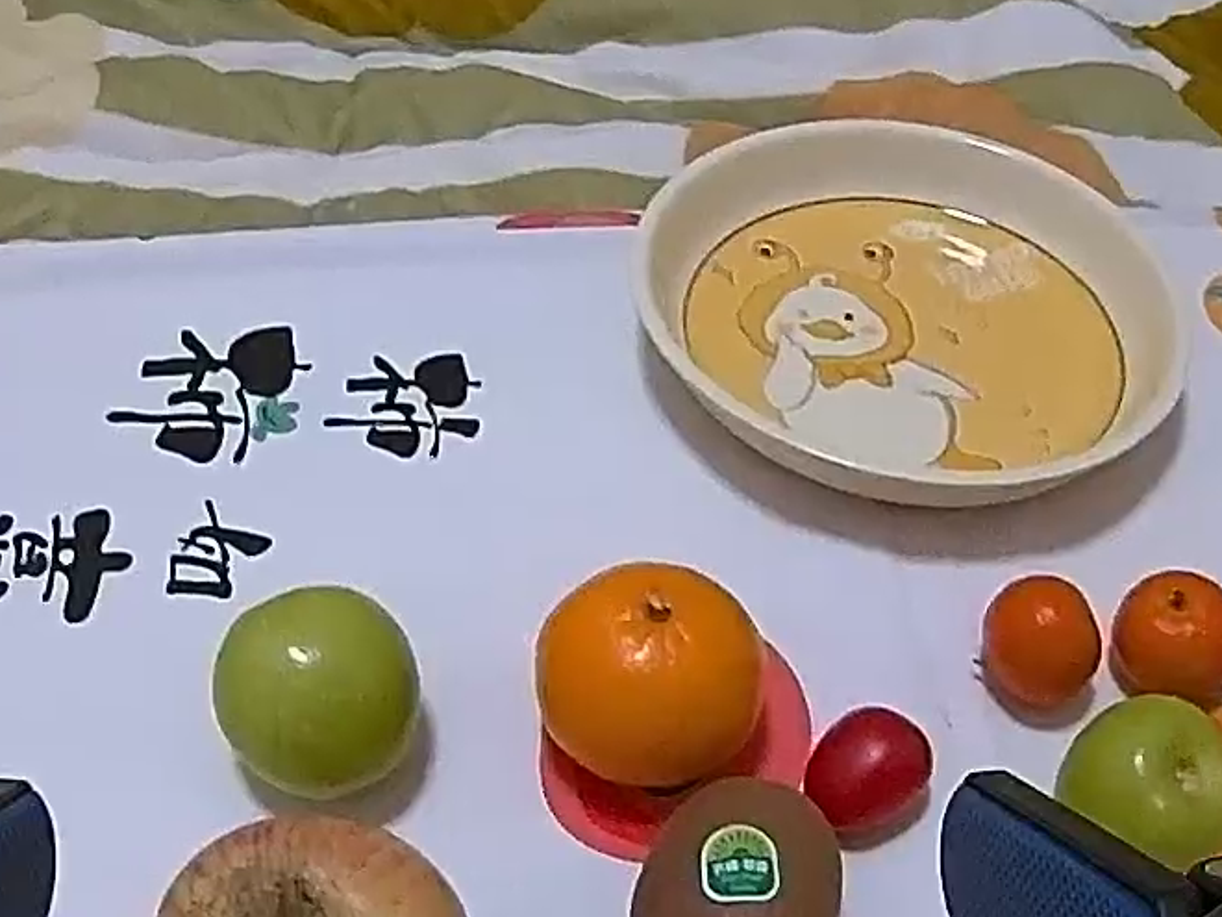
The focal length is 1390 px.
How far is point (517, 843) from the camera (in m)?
0.353
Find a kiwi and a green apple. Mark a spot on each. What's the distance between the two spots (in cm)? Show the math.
Kiwi: pixel (734, 906), depth ≈ 29.8 cm
Green apple: pixel (319, 688), depth ≈ 34.0 cm
Gap across the image ≈ 10.7 cm
Depth gap = 34.0 − 29.8 = 4.2 cm
Straight-line distance = √(gap across the image² + depth gap²) = √(10.7² + 4.2²) = 11.5 cm
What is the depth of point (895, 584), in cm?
40.5
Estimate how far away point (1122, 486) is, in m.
0.426
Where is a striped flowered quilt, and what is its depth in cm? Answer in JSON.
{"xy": [184, 63], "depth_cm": 94.5}
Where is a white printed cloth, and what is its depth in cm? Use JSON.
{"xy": [517, 378], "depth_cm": 47.5}
